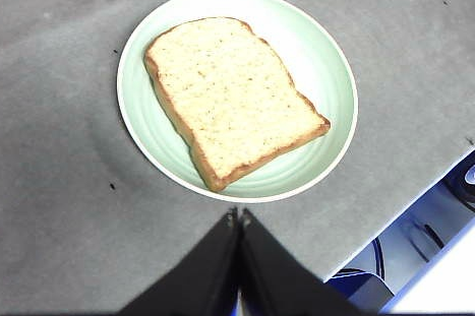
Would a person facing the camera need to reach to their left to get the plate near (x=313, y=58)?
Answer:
yes
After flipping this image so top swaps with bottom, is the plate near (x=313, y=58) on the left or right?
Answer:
right
